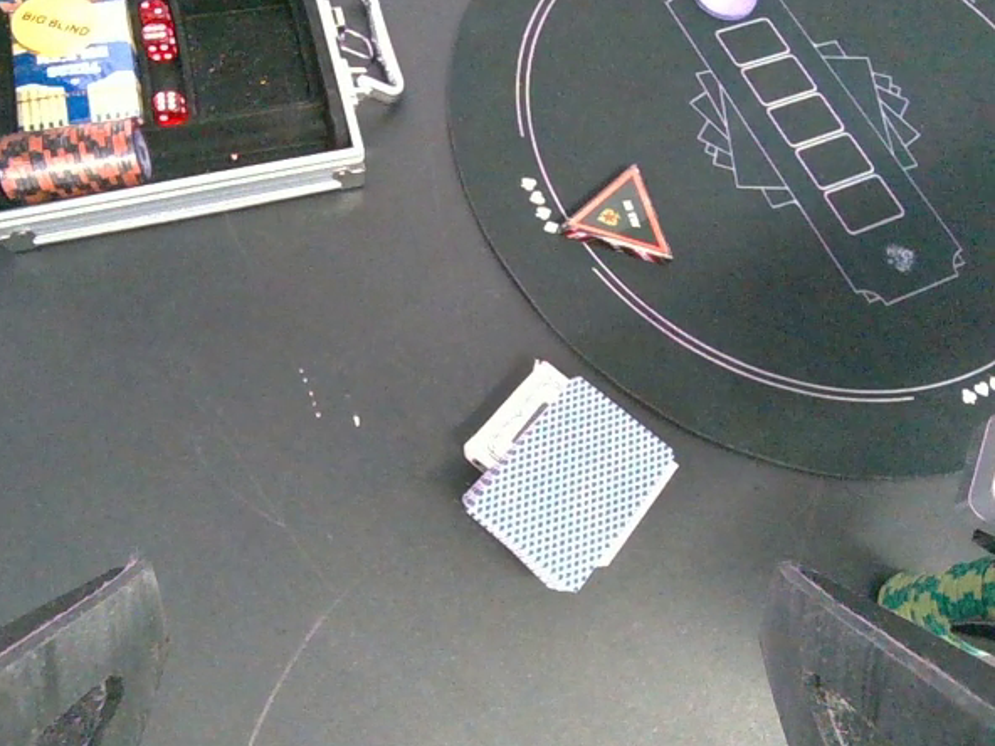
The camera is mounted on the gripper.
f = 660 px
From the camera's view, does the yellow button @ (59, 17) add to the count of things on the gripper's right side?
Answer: no
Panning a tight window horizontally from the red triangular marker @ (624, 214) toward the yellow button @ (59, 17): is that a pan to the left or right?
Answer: left
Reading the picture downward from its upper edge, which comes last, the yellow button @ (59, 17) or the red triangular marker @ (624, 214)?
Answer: the red triangular marker
